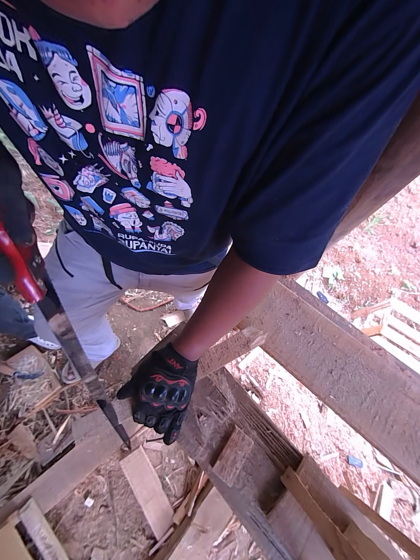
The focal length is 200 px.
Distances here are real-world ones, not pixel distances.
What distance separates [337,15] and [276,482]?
1.901 feet

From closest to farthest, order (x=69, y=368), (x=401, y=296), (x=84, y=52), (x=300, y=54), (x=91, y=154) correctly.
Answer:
(x=300, y=54), (x=84, y=52), (x=91, y=154), (x=69, y=368), (x=401, y=296)

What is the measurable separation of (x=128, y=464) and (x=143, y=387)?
2.482ft

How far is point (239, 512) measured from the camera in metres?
0.35

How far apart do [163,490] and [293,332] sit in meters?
0.91

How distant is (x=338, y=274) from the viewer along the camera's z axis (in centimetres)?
192.8

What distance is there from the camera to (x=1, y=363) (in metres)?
0.95

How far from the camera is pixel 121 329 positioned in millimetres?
1163

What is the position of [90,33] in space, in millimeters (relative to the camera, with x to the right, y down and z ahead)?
(-80, -164, 133)

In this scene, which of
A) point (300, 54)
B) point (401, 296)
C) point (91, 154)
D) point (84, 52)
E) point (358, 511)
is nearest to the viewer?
point (300, 54)

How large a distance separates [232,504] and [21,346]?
3.898ft

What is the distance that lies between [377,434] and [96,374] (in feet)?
3.65

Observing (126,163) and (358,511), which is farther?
(358,511)

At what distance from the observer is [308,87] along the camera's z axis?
13.0cm

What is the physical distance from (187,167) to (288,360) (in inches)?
17.28

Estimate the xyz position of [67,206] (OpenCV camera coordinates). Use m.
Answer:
(-0.211, -0.108, 0.295)

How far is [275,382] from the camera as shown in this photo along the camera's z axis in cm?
105.7

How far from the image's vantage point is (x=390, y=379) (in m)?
0.45

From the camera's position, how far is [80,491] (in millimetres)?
832

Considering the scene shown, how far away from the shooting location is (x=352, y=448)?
106.0 cm

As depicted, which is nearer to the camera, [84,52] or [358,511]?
[84,52]

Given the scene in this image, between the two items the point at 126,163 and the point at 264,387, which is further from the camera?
the point at 264,387

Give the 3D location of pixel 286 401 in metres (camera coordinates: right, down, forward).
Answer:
(0.388, 0.614, 1.008)
